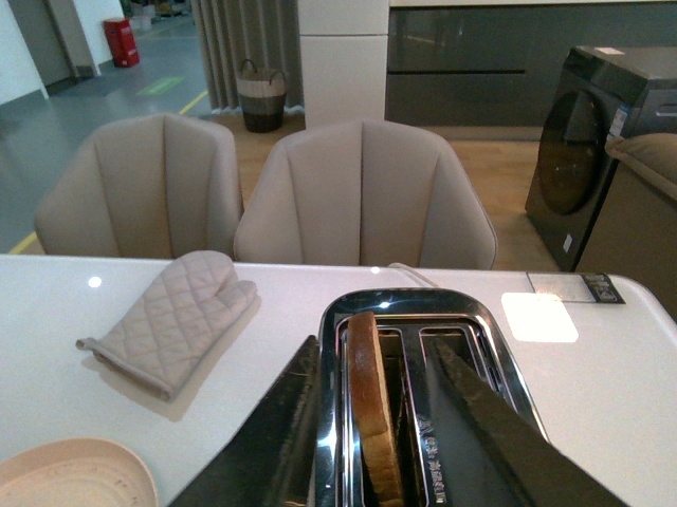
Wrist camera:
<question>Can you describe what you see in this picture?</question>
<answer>My gripper is over a white table with a toaster holding a slice of bread, a quilted oven mitt and a pale round dish, with two beige chairs and a dark front-loading washing machine behind it.</answer>
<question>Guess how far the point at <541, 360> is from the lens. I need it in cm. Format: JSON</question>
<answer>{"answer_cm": 57.1}</answer>
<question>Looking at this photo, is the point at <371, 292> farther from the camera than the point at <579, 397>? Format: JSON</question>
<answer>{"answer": false}</answer>
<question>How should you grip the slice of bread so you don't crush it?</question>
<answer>Gently, by its flat sides</answer>
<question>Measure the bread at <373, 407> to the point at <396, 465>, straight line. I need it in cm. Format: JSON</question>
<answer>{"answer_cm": 4.6}</answer>
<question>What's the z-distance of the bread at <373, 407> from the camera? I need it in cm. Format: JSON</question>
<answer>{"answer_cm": 25.2}</answer>
